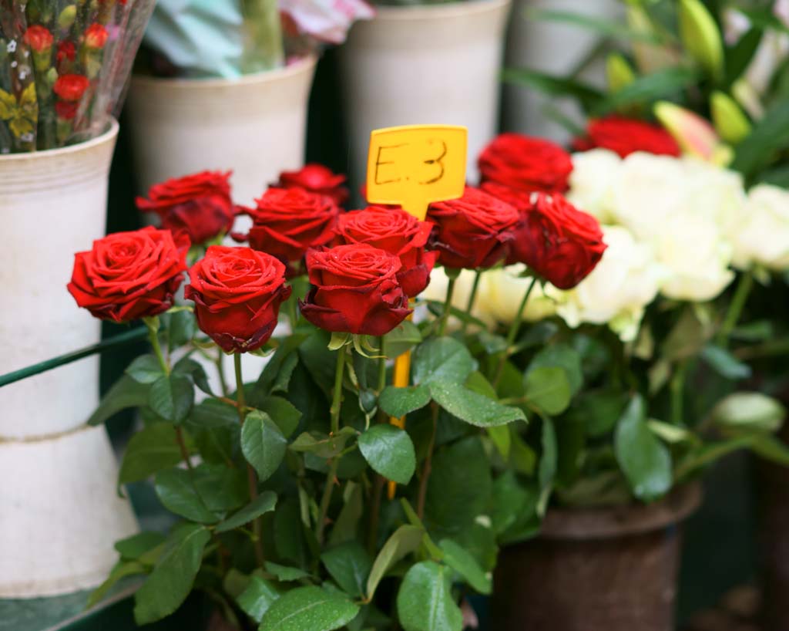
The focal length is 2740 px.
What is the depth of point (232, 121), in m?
2.380
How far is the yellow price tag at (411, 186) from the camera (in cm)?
212.8
